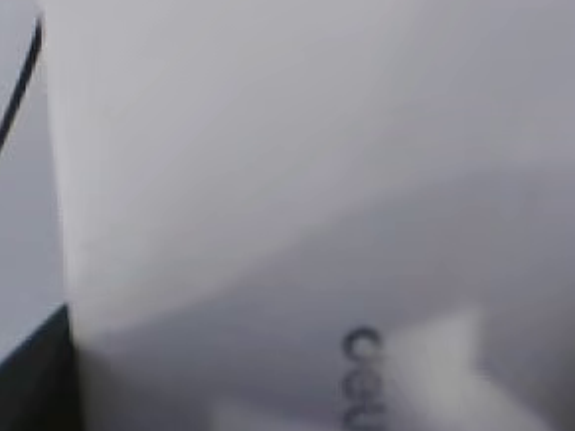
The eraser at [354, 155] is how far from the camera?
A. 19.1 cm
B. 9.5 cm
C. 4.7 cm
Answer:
B
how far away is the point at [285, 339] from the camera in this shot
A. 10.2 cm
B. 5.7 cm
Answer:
A
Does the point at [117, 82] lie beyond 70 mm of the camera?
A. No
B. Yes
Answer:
B
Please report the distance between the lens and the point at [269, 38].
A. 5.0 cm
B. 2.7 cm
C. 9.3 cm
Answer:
C
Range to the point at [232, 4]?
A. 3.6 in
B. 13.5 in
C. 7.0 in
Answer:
A
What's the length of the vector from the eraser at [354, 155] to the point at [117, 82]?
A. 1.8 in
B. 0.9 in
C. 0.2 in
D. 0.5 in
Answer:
B
